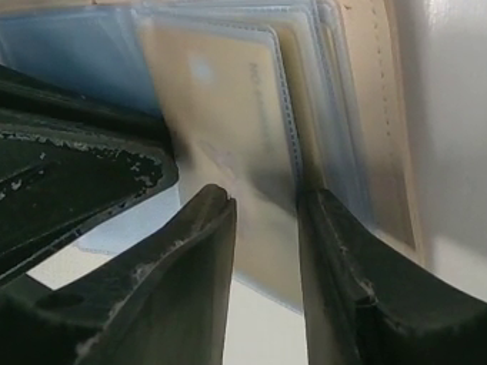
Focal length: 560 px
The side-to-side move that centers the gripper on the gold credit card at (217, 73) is 0.6 in left.
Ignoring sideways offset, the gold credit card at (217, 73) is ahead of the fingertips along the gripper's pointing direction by 1.2 in.
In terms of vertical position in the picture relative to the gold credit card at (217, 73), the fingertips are further down.
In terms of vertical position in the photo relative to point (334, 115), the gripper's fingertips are further down.
